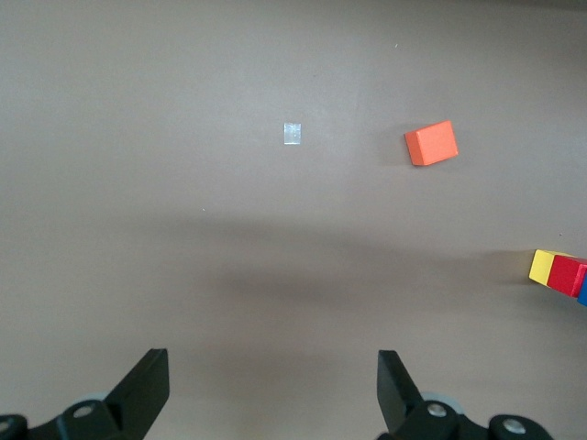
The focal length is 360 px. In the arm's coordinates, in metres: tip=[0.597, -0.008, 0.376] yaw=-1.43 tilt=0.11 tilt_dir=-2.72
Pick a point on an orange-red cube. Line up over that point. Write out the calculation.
Orange-red cube: at (433, 142)
Where the gripper would land: (281, 216)
Error right in the picture ≈ 0.207 m
Error up in the picture ≈ 0.102 m
Picture right, in the arm's axes = (cos(yaw), sin(yaw)) = (cos(-1.43), sin(-1.43)) = (0.140, -0.990)
Picture up, in the arm's axes = (-sin(yaw), cos(yaw)) = (0.990, 0.140)
Move = error right · picture right + error up · picture up = 0.207 · (0.140, -0.990) + 0.102 · (0.990, 0.140) = (0.130, -0.191) m
New position = tip + move = (0.597, -0.008) + (0.130, -0.191) = (0.727, -0.199) m
Length of the move = √(0.130² + (-0.191)²) = 0.231 m
Lined up already (within 0.02 m)? 0.231 ≥ 0.02, so no
